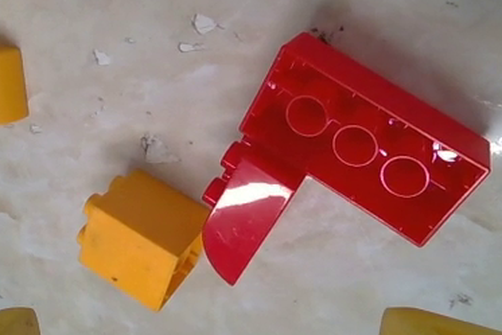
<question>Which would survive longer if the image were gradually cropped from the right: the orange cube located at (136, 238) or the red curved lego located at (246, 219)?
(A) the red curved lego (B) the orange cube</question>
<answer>(B) the orange cube</answer>
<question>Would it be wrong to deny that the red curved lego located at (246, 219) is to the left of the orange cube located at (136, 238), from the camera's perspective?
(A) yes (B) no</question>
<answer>(B) no</answer>
